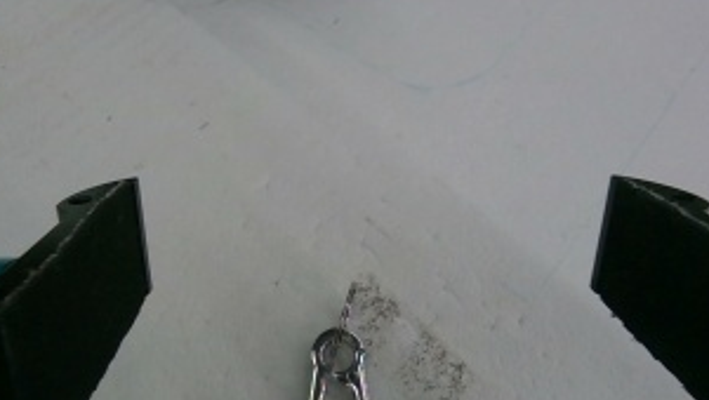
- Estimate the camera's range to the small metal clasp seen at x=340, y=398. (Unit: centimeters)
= 17.1
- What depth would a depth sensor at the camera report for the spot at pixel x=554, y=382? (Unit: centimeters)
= 17.7
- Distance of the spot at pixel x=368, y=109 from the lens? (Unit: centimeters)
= 22.9
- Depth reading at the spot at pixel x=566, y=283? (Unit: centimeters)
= 19.3
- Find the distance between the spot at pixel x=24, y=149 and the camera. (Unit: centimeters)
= 21.3
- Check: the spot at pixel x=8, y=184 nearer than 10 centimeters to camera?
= no
